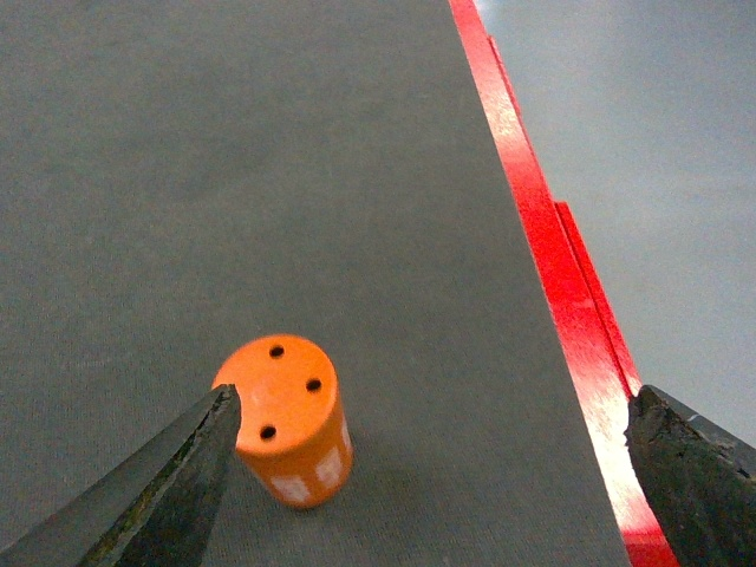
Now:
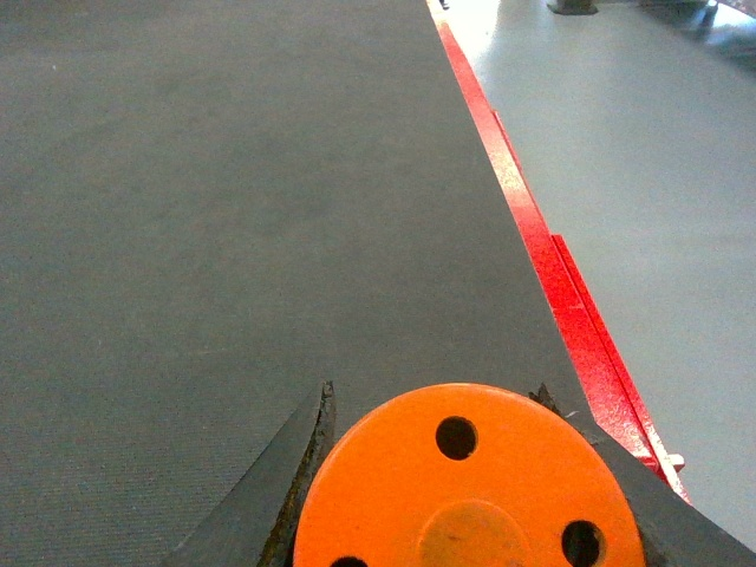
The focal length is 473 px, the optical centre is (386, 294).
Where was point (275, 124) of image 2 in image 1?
[217, 50]
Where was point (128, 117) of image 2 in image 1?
[31, 36]
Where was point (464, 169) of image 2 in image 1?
[448, 112]
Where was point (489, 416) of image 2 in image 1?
moved
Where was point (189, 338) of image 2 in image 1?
[65, 344]
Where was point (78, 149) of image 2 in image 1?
out of view
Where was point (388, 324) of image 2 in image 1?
[331, 326]
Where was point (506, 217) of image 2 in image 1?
[496, 178]
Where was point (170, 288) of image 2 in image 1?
[51, 271]
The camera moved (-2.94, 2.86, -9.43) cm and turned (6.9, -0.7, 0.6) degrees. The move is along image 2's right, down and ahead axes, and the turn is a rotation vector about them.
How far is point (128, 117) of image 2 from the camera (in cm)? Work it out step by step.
Same point in image 1: (31, 36)
Lens distortion: small
Corrected for the turn = (31, 36) rotated by (-6.9, 0.7, -0.6) degrees = (57, 111)
Disparity in x = 57 - 128 = -71 px
Pixels from centre = 57 - 386 = -329 px
Depth = (focal length · move right - pixels from centre · move ahead) / disparity = (473 · (-2.94) - (-329) · (-9.43)) / (-71) = (-1390.62 - 3102.47) / (-71) = -4493.09 / (-71) = 63.3 cm
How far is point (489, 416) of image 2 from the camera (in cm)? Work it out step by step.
Same point in image 1: it moved, so can't triangulate
Depth by eye ≈ 6.7 cm
